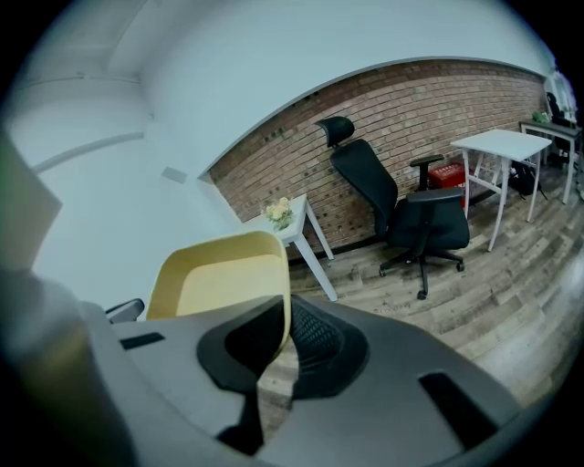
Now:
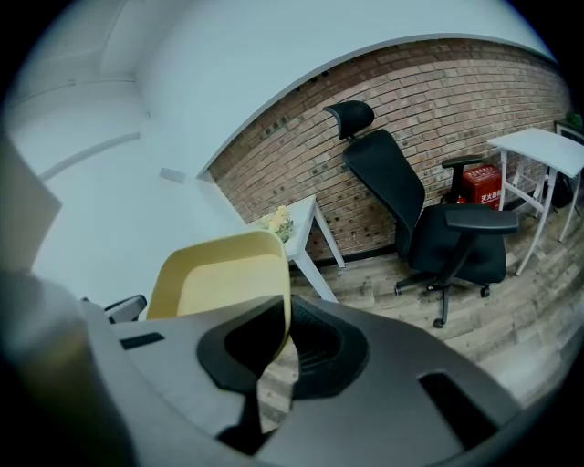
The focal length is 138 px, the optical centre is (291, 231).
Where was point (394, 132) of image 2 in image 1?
[371, 141]
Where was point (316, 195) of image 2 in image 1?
[307, 194]
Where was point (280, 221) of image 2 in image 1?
[283, 209]
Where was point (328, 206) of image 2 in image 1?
[318, 204]
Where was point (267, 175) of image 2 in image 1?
[264, 177]
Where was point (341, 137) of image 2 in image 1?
[328, 145]
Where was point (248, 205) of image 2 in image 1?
[245, 205]
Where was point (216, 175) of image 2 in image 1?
[216, 177]
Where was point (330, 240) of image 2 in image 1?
[320, 234]
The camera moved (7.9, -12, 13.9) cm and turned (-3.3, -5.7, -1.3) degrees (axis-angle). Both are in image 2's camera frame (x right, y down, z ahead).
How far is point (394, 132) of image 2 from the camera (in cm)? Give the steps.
In image 1: (371, 141)
Lens distortion: too large to triangulate
Depth: about 61.9 cm
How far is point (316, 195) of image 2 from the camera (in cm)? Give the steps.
In image 1: (307, 194)
Lens distortion: small
Corrected for the turn = (307, 194) rotated by (3.3, 5.7, 1.3) degrees = (322, 185)
Parallax in y = 185 - 195 = -10 px
Pixels from centre = 185 - 231 = -46 px
Depth = (focal length * move down - pixels from centre * move ahead) / parallax = (138 * (-12) - (-46) * 13.9) / (-10) = (-1656 - (-639.4)) / (-10) = -1016.6 / (-10) = 101.7 cm
